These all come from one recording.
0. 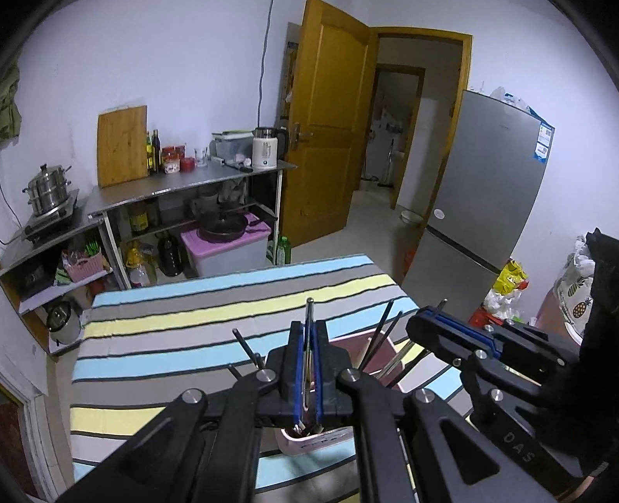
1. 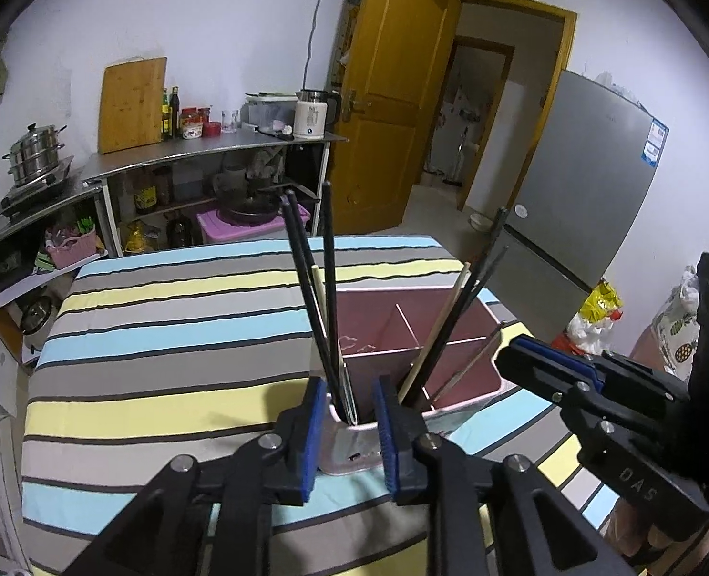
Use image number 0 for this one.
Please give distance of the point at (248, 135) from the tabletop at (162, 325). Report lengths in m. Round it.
1.23 m
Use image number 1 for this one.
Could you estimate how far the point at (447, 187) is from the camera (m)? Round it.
3.57 m
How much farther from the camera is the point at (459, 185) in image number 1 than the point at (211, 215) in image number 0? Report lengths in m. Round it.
2.23 m
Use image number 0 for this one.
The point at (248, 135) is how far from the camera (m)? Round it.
1.27 m
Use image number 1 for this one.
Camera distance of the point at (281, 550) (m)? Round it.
0.16 m
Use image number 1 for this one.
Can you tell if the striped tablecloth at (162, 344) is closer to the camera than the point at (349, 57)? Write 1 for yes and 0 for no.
1
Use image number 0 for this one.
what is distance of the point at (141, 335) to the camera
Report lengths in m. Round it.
0.34 m
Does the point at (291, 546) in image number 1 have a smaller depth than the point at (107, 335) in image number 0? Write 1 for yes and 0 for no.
1
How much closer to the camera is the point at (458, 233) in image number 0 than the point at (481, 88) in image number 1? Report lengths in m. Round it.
1.73 m
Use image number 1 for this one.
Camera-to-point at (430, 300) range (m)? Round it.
0.25 m
